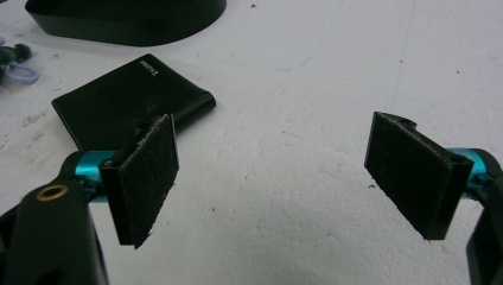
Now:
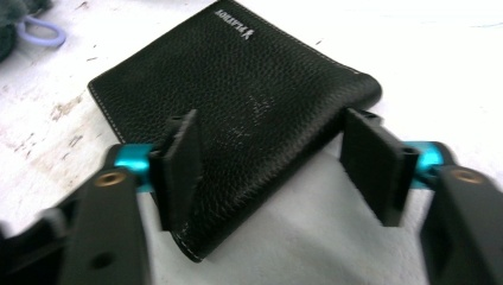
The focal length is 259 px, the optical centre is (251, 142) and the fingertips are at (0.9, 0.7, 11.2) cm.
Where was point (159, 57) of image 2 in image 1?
[101, 86]
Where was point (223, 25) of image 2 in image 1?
[142, 69]
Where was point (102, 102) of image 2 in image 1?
[61, 112]
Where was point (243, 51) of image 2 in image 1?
[150, 82]
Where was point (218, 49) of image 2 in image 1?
[136, 81]
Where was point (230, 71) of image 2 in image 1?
[139, 92]
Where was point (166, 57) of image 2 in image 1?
[105, 86]
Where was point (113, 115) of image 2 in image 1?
[68, 121]
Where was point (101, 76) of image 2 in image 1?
[61, 96]
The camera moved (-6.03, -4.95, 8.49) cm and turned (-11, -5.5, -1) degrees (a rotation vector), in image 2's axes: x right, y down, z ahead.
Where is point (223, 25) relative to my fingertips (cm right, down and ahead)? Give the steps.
Same point in image 1: (142, 69)
Lens distortion: small
With the camera's turn undone = (142, 69) rotated by (11, 5.5, 1) degrees = (165, 14)
Shift in x = 165 - 223 = -58 px
Pixels from centre = 165 - 251 = -86 px
Depth = (focal length * move right - pixels from centre * move ahead) / shift = (259 * (-6.03) - (-86) * 8.49) / (-58) = (-1561.77 - (-730.14)) / (-58) = -831.63 / (-58) = 14.3 cm
Right of the camera = (x - centre x) * depth / focal length = (223 - 251) * 14.3 / 259 = -1.5 cm
Down from the camera = (y - centre y) * depth / focal length = (25 - 142) * 14.3 / 259 = -6.5 cm
From the fingertips = (right, down, depth) - fingertips = (-1.5, -6.5, 14.3) - (0.9, 0.7, 11.2) = (-2.4, -7.2, 3.1) cm
Is that point where the fingertips would close? no
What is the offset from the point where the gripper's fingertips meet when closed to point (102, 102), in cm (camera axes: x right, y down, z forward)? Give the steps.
Same point in image 1: (61, 112)
Lens distortion: small
With the camera's turn undone = (61, 112) rotated by (11, 5.5, 1) degrees = (91, 60)
Shift in y = 60 - 102 = -42 px
Pixels from centre = 60 - 142 = -82 px
Depth = (focal length * move down - pixels from centre * move ahead) / shift = (259 * (-4.95) - (-82) * 8.49) / (-42) = (-1282.05 - (-696.18)) / (-42) = -585.87 / (-42) = 13.9 cm
Right of the camera = (x - centre x) * depth / focal length = (102 - 251) * 13.9 / 259 = -8.0 cm
Down from the camera = (y - centre y) * depth / focal length = (102 - 142) * 13.9 / 259 = -2.1 cm
From the fingertips = (right, down, depth) - fingertips = (-8.0, -2.1, 13.9) - (0.9, 0.7, 11.2) = (-8.9, -2.8, 2.7) cm
Is that point where the fingertips would close? no
